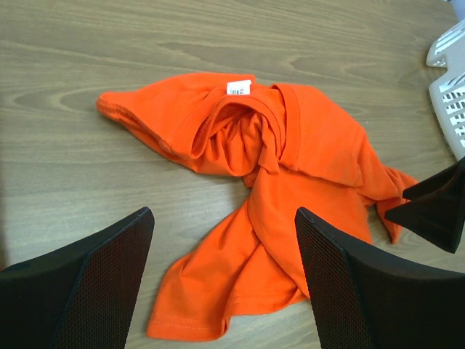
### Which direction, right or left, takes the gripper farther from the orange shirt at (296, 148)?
left

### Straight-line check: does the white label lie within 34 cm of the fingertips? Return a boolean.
true

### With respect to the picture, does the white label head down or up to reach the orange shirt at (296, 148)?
down

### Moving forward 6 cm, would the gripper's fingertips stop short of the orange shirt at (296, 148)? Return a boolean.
true

